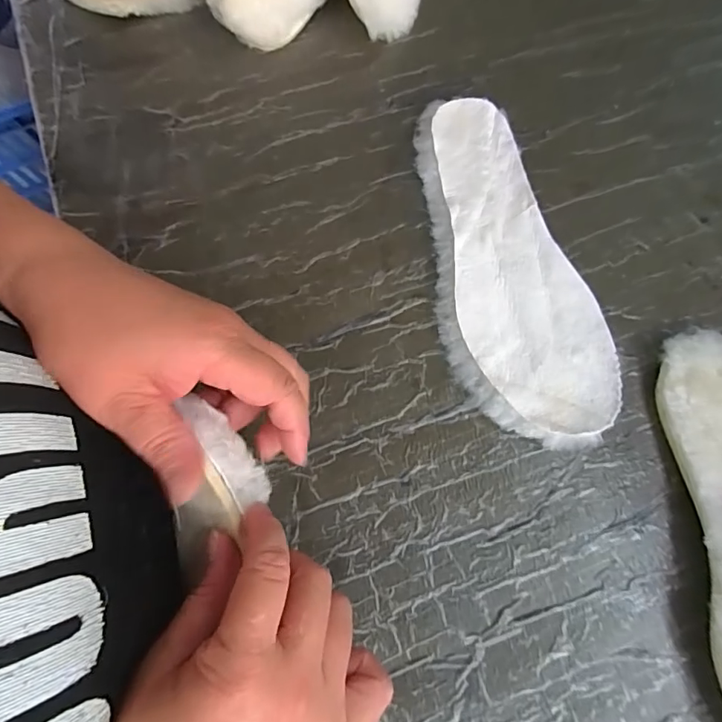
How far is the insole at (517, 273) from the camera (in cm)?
33.4
